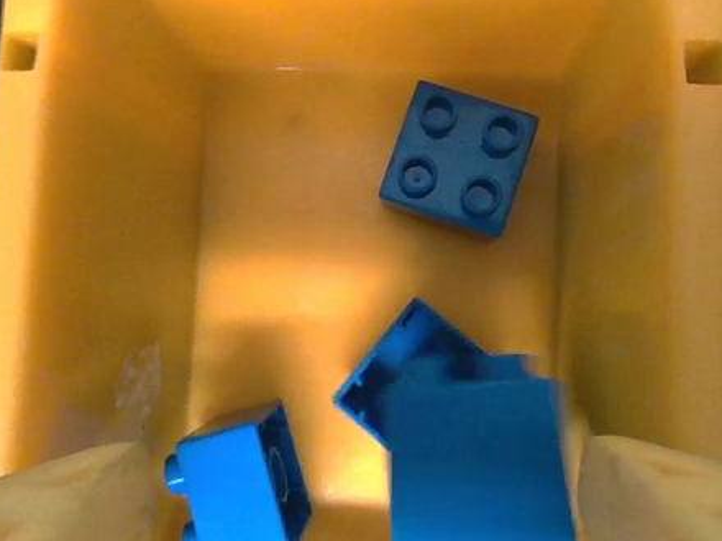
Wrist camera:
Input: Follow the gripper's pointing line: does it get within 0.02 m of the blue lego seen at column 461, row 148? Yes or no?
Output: no
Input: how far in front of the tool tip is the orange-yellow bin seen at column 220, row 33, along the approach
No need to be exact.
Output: approximately 9 cm
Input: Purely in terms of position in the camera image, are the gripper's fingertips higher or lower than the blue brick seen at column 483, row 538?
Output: higher
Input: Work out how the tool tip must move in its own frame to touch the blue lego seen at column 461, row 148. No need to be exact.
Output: right 2 cm, up 2 cm, forward 8 cm
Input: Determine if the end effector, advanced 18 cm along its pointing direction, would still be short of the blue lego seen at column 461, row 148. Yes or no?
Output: no
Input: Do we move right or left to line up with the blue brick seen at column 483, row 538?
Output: right
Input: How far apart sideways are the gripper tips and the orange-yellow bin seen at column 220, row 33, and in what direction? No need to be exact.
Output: left 3 cm
